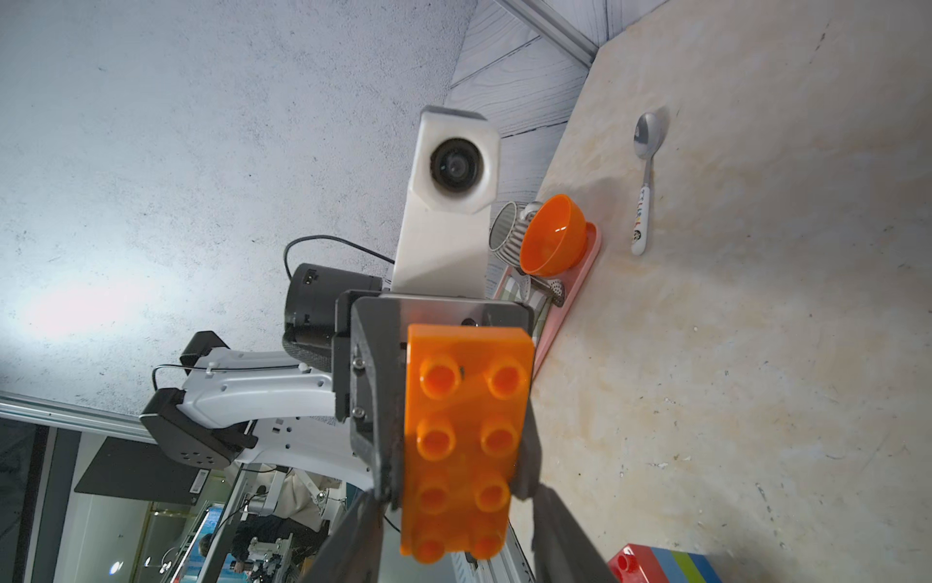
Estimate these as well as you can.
Operator: what's the in-plane offset to the orange brick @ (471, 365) from the tool tip's line
Report lengths in inches.
Robot: 0.1 to the right, 1.6 up
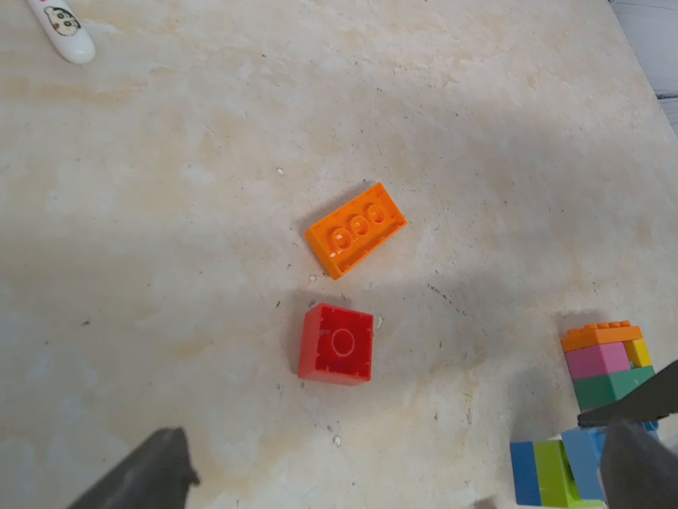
Operator: what's the in-plane offset to the blue brick @ (522, 448) from the tool tip's line
Report lengths in inches.
Robot: 3.3 to the right, 6.4 down
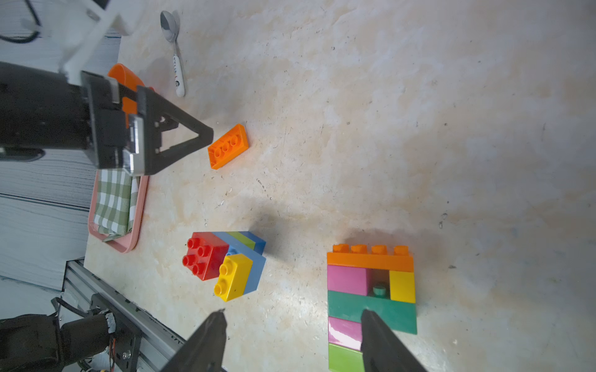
Operator: what's the in-plane offset to the orange brick @ (230, 145) from the tool tip's line
Report lengths in inches.
Robot: 3.3 to the left, 0.9 up
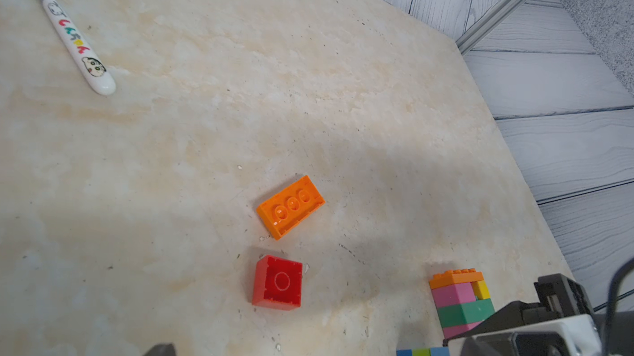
Operator: what's the in-plane offset to the blue brick @ (404, 353) from the tool tip's line
Report lengths in inches.
Robot: 3.3 to the right, 6.4 down
